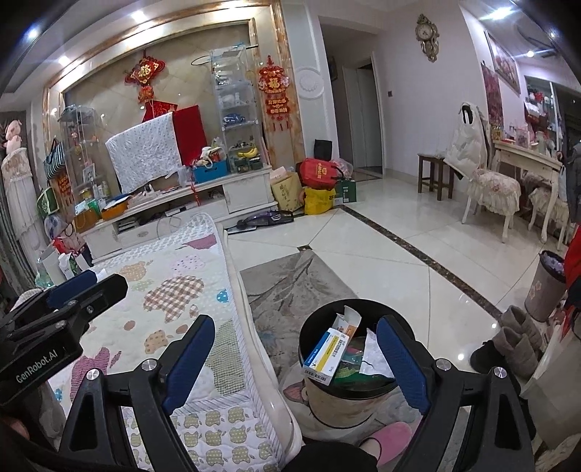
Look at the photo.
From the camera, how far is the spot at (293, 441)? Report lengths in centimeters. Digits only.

16.6

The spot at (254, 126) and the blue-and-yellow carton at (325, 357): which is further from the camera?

spot at (254, 126)

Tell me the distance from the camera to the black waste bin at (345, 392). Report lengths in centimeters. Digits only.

26.3

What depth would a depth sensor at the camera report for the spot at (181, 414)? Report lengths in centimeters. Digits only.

17.8

